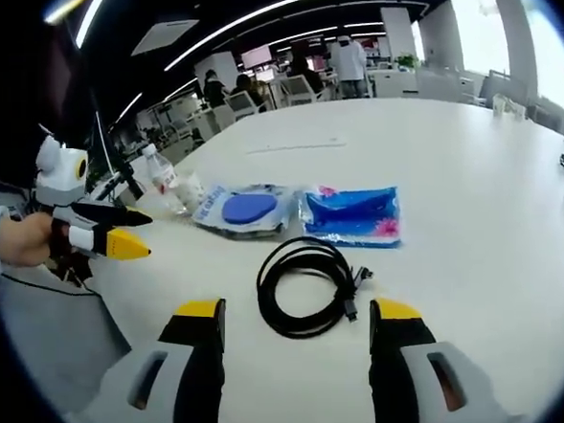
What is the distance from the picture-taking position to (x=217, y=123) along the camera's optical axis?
3826 mm

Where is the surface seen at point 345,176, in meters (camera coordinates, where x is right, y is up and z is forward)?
(0.115, 0.065, 0.356)

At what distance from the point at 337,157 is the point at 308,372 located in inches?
15.70

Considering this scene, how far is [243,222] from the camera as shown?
0.326 meters

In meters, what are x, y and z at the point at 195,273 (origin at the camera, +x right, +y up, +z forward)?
(-0.133, -0.093, 0.280)

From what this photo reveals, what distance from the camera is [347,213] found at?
260 millimetres

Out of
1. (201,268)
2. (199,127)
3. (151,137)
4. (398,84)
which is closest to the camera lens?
(201,268)

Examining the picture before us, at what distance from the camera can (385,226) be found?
0.235 metres

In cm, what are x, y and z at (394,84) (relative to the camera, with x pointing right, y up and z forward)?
(153.9, 180.7, 211.3)

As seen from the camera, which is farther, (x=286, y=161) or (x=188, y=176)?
(x=286, y=161)

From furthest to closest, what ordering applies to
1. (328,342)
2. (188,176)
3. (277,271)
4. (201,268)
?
(188,176) → (201,268) → (277,271) → (328,342)

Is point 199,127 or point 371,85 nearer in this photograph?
point 371,85

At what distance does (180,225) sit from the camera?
40.2cm

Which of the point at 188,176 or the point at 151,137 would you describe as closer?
the point at 188,176

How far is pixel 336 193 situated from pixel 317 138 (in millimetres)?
290

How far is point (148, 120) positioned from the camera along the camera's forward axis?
4.358 m

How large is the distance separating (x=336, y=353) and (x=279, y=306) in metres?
0.082

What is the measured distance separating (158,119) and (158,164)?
19.093ft

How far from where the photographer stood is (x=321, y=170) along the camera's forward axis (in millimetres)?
394

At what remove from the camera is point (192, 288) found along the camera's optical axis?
0.258 meters

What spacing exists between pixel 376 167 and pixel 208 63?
6.080 m

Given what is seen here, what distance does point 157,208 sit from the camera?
1.717 feet

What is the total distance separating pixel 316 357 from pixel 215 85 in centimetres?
379.7
